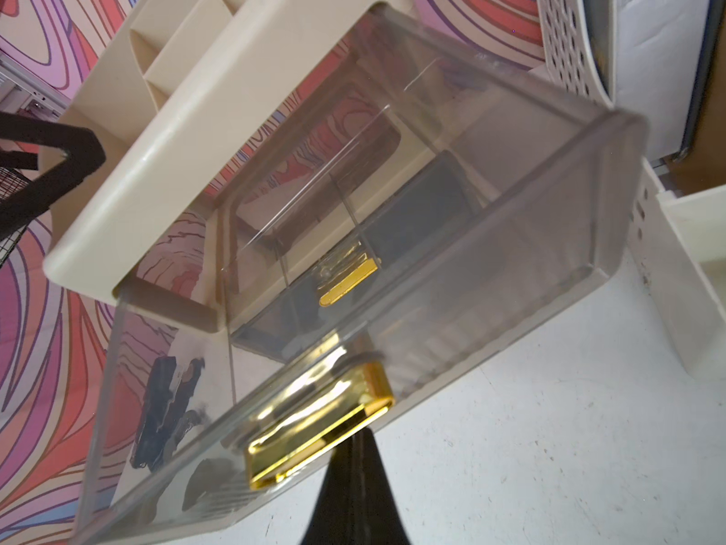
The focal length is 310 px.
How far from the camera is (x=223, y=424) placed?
8.8 centimetres

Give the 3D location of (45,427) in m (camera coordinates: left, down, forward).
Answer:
(0.510, 0.232, 0.480)

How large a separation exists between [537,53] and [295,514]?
0.55 metres

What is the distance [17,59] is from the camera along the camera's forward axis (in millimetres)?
476

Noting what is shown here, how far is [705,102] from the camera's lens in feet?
0.62

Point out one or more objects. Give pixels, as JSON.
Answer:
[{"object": "smoky translucent drawer", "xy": [525, 246]}]

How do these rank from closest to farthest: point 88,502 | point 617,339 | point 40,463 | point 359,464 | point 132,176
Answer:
point 359,464, point 88,502, point 132,176, point 617,339, point 40,463

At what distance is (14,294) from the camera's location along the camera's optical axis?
1.539ft

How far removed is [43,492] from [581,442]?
0.73 metres

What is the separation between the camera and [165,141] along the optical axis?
0.438 ft

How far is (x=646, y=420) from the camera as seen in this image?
198 millimetres

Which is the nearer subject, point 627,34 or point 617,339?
point 627,34

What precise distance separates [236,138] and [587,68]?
0.23 meters

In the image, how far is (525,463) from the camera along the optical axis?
22.3 cm

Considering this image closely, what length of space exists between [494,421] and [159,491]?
0.23 m

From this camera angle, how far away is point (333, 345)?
0.08 metres

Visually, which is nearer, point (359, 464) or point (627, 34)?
point (359, 464)

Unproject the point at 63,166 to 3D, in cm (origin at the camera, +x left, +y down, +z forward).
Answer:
(15.3, -5.1, 15.2)
